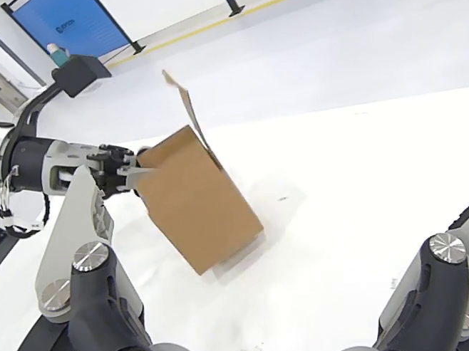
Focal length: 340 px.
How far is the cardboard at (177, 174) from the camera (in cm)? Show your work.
True size ≈ 7.7 cm
Edge pixels: (140, 195), (214, 155)
Size in the image = √((214 − 140)² + (195 − 155)²) = 84 px
Distance from the camera = focal length × true size ÷ size in the image = 340 × 7.7 ÷ 84 = 31.2 cm
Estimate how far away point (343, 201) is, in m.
0.36
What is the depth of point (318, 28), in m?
2.23
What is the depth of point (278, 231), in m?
0.38
